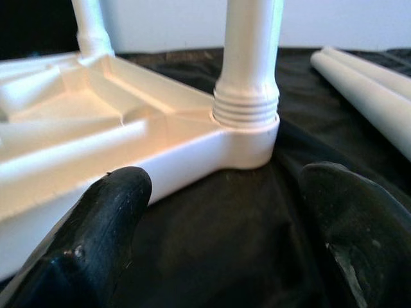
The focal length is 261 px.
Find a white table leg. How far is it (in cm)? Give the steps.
Location: (250, 45)
Endpoints: (223, 61), (275, 64)
Size in pixels = sqrt((275 - 223)^2 + (64 - 61)^2) = 52 px
Real size: about 3.6 cm
Distance from the camera = focal length * real size / size in pixels = 261 * 3.6 / 52 = 18.1 cm
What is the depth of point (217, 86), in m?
0.194
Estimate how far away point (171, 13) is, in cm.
50.3
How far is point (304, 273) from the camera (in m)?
0.130
